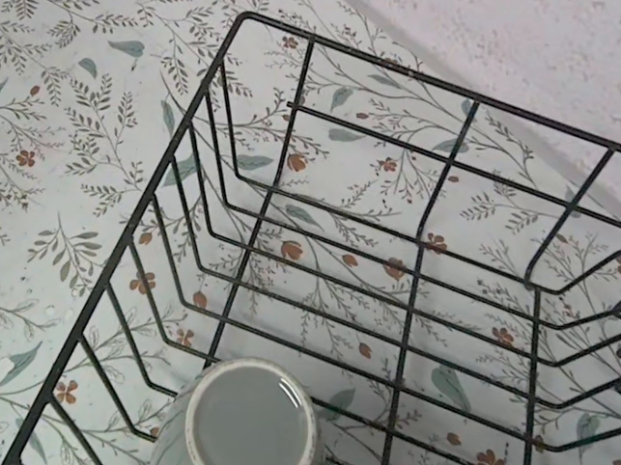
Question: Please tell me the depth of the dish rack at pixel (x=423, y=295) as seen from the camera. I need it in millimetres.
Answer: 468 mm.

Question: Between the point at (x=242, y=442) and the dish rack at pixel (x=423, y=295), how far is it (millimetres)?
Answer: 233 mm.

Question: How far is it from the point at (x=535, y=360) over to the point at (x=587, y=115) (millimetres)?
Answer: 220 mm.

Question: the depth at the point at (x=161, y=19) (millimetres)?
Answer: 550 mm.

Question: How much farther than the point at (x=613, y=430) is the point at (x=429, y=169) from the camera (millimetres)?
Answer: 82 mm.

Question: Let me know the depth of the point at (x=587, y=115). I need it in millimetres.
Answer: 566 mm.

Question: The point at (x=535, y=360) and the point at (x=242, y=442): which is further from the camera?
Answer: The point at (x=535, y=360).

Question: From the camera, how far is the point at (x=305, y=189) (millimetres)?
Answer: 493 mm.

